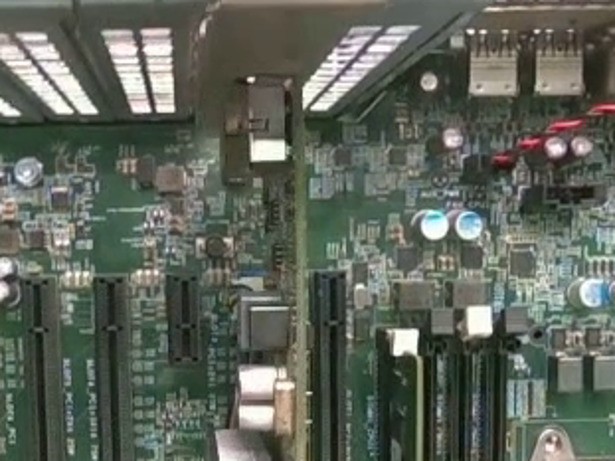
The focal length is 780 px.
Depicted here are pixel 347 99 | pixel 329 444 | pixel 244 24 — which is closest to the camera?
pixel 244 24

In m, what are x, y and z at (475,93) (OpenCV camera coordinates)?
(0.044, -0.036, 0.221)

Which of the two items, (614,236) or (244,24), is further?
(614,236)

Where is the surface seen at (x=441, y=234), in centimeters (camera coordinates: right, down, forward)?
(3.7, 0.2, 22.7)

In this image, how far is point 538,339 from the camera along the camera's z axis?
23.9 cm

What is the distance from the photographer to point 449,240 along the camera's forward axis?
0.23 metres

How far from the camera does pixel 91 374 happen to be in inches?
8.58

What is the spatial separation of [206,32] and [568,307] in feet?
0.51

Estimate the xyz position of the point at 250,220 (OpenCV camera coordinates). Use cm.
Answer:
(-1.7, -0.3, 22.7)

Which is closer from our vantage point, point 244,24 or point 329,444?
point 244,24

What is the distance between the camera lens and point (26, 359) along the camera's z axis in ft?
0.70

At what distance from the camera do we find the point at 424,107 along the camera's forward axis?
235 mm

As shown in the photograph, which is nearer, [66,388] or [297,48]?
[297,48]

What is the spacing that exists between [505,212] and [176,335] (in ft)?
0.34

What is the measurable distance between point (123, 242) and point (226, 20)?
0.365 feet

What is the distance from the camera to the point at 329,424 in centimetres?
22.5

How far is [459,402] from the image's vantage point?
0.23 m

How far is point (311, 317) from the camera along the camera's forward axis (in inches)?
8.93

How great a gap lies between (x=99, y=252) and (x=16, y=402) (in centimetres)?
5.0

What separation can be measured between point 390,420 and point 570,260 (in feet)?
0.24

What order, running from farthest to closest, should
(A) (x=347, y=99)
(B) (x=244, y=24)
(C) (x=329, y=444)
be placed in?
(C) (x=329, y=444) > (A) (x=347, y=99) > (B) (x=244, y=24)

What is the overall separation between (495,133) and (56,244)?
0.13 m

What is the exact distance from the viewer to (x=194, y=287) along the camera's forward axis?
0.713 ft
